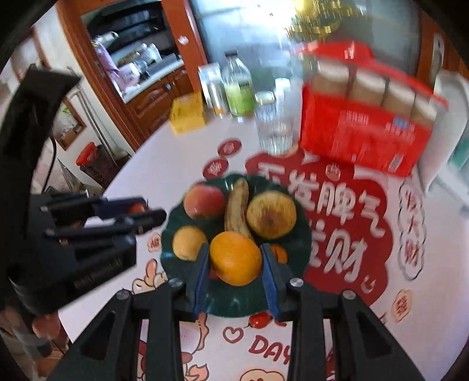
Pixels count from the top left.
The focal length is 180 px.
The round orange citrus fruit located at x=235, y=257 is where the small orange located at x=280, y=253 needs to go. Does it have to move closer to the camera or farther from the camera?
closer
The dark green plate located at x=227, y=300 is the goal; which way does the round orange citrus fruit located at x=235, y=257 move relative to the camera: farther or closer?
farther
Is the round orange citrus fruit located at x=235, y=257 farther from the camera or closer to it than the cherry tomato located at x=259, y=320?
closer
Is the round orange citrus fruit located at x=235, y=257 too wide for a parallel gripper with a 4.7 cm stroke? Write 1 for yes and 0 for no.
0
If someone slid the small orange located at x=280, y=253 over to the cherry tomato located at x=259, y=320, would it travel up or down in the frame?
down
In the frame, which way do you look from the cherry tomato located at x=259, y=320 to find the round orange citrus fruit located at x=235, y=257: down or up?
up
